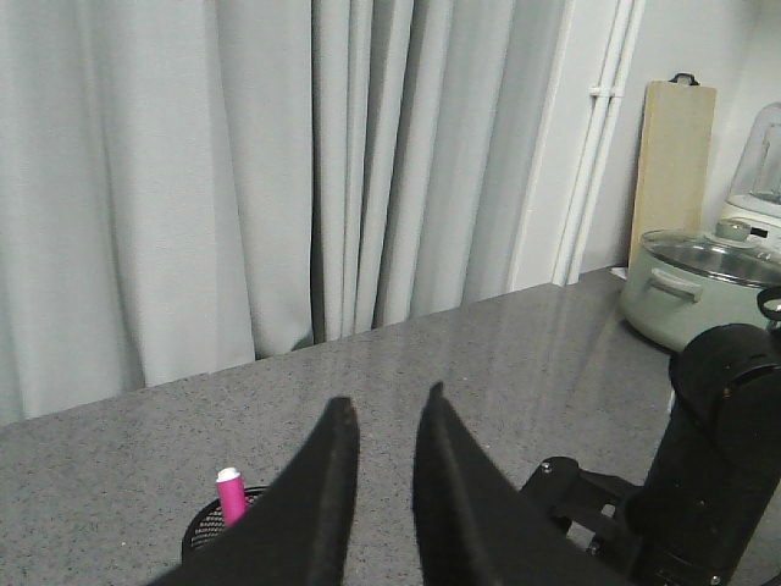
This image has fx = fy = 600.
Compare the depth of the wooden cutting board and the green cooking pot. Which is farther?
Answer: the wooden cutting board
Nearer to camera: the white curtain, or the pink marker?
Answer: the pink marker
